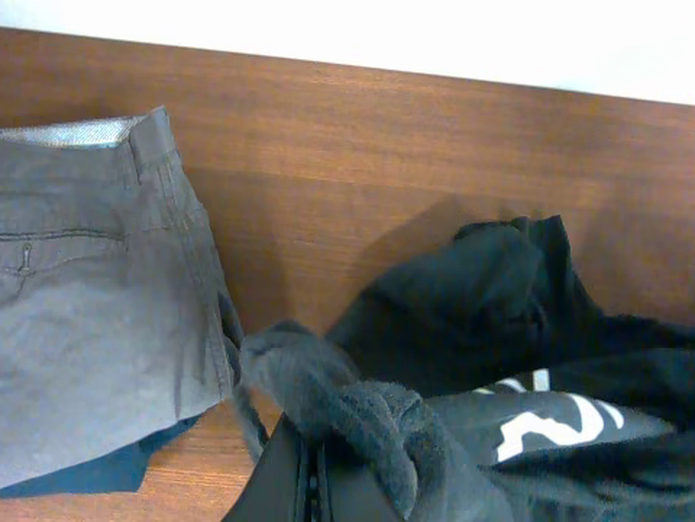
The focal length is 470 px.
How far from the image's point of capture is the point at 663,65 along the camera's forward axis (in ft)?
1.72

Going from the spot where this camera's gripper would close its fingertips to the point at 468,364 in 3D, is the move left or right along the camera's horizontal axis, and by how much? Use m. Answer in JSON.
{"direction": "right", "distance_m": 0.113}

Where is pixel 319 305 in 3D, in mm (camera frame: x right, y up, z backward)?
(-27, -41, -441)

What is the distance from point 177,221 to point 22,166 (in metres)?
0.14

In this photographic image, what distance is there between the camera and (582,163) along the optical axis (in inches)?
20.94

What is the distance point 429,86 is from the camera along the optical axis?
537mm

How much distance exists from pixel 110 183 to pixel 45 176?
5.0cm

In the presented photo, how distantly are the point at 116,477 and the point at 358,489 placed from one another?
34.8 cm

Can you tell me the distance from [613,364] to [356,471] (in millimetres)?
391

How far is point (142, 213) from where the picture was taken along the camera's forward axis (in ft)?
1.17

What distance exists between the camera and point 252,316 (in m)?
0.43

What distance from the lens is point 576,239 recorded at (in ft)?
1.64

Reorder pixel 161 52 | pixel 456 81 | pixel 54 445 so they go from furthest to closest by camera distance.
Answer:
pixel 456 81
pixel 161 52
pixel 54 445

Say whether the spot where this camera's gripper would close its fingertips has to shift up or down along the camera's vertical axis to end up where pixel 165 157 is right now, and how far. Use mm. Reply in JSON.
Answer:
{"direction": "up", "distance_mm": 117}

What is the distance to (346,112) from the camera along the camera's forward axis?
51.1 cm

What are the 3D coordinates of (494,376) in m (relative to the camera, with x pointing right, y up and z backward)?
(0.129, -0.101, -0.421)

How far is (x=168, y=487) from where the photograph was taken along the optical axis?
37.4cm

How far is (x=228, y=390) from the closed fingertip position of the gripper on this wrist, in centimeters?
27.6

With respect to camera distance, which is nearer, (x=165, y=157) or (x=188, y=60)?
(x=165, y=157)

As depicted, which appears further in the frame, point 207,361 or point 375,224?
point 375,224

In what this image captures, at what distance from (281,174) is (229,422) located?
24.3cm

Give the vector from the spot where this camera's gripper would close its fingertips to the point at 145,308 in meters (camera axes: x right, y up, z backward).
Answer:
(-0.136, 0.001, -0.229)

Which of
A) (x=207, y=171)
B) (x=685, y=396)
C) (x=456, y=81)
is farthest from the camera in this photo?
(x=456, y=81)

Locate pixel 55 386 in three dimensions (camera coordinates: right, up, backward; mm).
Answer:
(-198, -85, -306)

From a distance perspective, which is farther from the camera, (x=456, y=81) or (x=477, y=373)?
(x=456, y=81)

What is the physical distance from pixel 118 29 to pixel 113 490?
454 millimetres

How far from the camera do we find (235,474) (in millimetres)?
385
